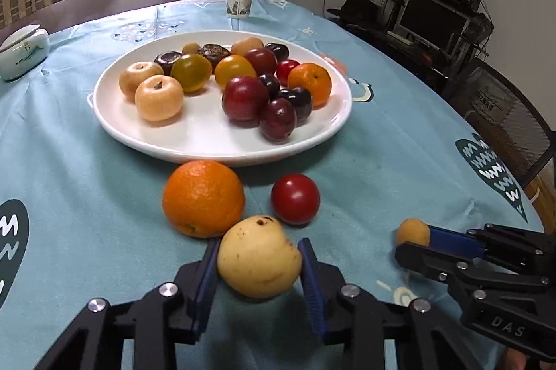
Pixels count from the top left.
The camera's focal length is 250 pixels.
<question>Turned a quarter turn counterclockwise, would the dark monitor sit above the orange at 204,195 in the picture?</question>
<answer>Yes.</answer>
<question>Asked to hand over the left-hand one of the two as seen in the picture, which would you give, the dark monitor or the orange at 204,195?</question>
<answer>The orange.</answer>
<question>First claim: the dark monitor is nearer the camera than the orange at 204,195. Second claim: the orange at 204,195 is nearer the camera than the dark monitor. Which is true, the first claim or the second claim?</question>
<answer>The second claim.</answer>
<question>Pulled directly away from the camera, would the dark monitor lead the way ahead of the orange at 204,195?</question>
<answer>Yes.</answer>
